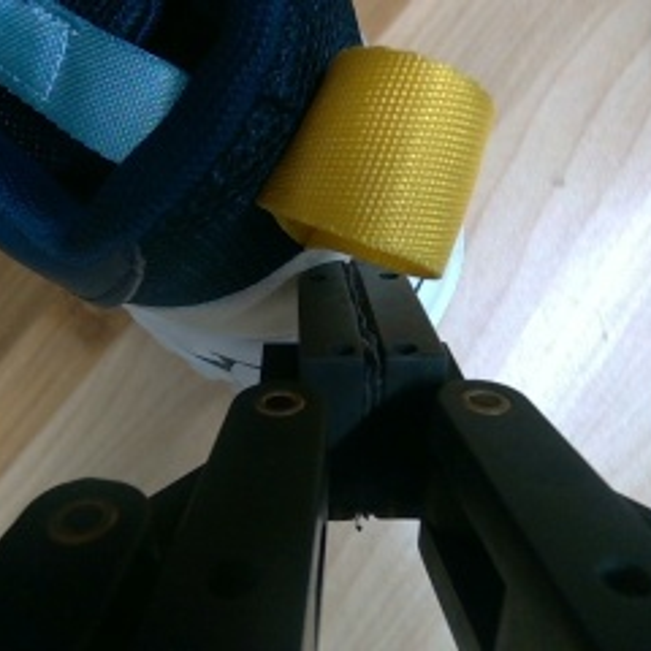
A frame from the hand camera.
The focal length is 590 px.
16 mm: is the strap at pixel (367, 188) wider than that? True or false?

true

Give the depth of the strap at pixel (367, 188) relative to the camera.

approx. 102 mm

